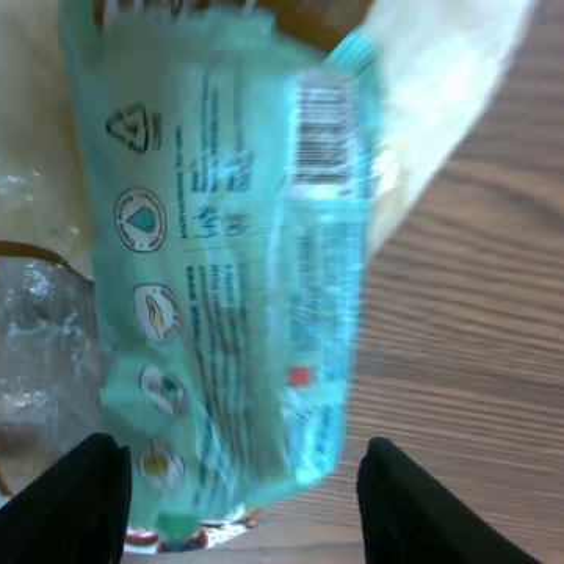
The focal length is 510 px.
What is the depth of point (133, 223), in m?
0.101
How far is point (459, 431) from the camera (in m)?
0.201
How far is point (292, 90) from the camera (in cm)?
11.3
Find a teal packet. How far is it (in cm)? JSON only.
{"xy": [227, 119], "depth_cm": 10.7}
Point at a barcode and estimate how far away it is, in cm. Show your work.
Location: (325, 102)
Opposite edges: (322, 185), (326, 72)
Apparent size = √((326 − 322)² + (185 − 72)²) = 113 px
True size ≈ 2.6 cm
Depth = focal length × true size / apparent size = 510 × 2.6 / 113 = 11.7 cm
